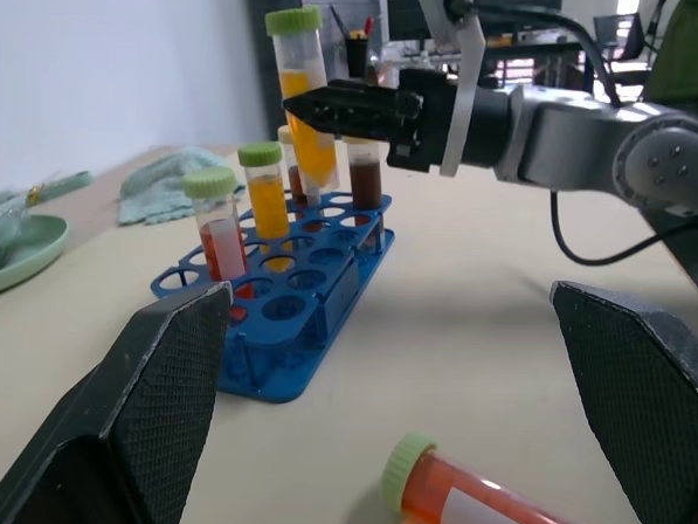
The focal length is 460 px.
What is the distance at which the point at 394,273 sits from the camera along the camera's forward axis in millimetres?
402

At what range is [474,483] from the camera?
0.19 m

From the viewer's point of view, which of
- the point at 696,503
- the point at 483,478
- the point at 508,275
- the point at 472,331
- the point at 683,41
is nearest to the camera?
the point at 696,503

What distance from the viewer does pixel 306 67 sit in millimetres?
294

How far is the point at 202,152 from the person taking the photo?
0.66 metres

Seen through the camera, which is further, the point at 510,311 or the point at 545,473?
the point at 510,311

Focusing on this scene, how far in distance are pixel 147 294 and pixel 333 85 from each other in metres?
0.25

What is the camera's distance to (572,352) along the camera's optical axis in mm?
95

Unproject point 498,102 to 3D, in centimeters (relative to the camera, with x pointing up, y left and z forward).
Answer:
(9.6, -9.0, 27.5)

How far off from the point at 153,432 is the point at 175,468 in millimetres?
10

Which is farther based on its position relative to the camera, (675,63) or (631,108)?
(675,63)

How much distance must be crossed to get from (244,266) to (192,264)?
4.6 cm

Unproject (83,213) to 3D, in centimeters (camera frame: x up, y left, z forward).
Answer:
(6.6, 36.0, 62.2)

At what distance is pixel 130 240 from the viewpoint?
0.52m

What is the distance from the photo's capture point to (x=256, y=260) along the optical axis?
0.35m

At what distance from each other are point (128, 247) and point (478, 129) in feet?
1.31

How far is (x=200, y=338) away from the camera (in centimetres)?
8.4

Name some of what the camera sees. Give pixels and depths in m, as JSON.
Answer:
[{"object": "red tube", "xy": [215, 232], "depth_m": 0.307}, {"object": "yellow tube", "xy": [262, 199], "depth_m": 0.367}]
